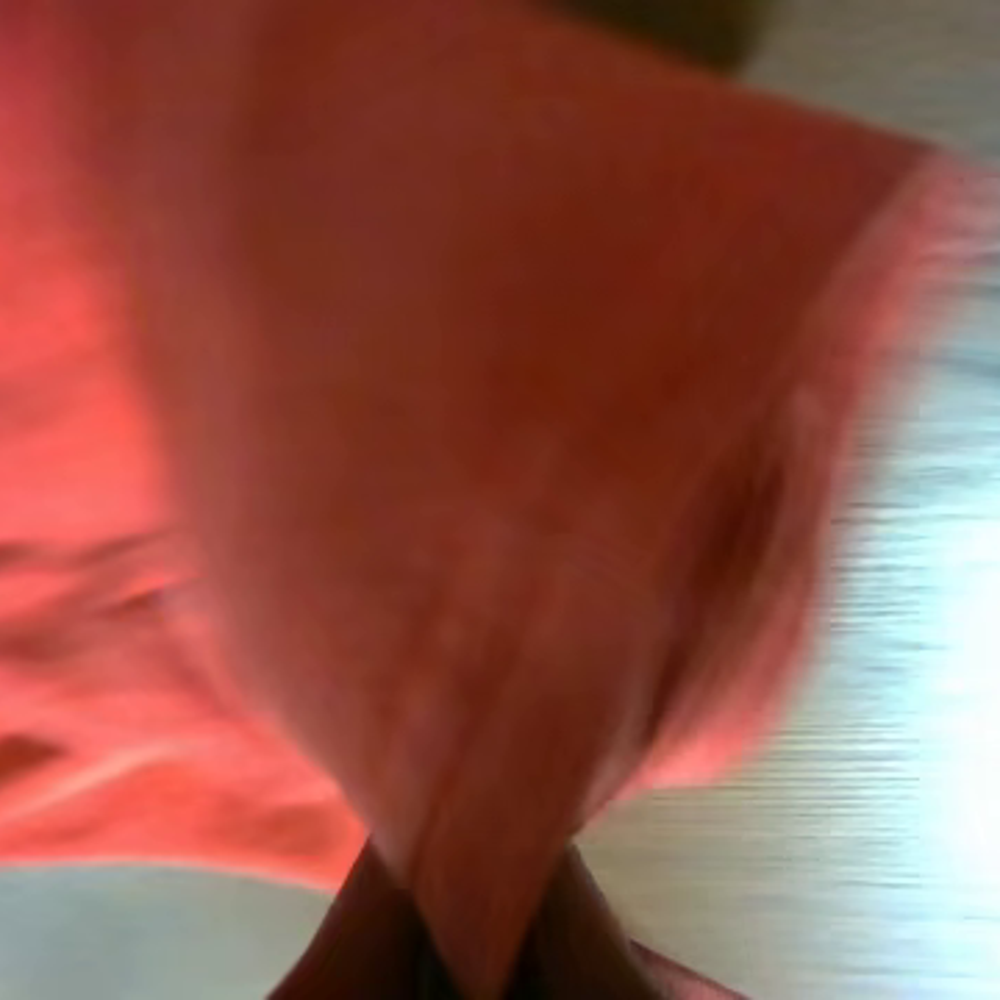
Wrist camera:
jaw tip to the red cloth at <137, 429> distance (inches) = 4.1
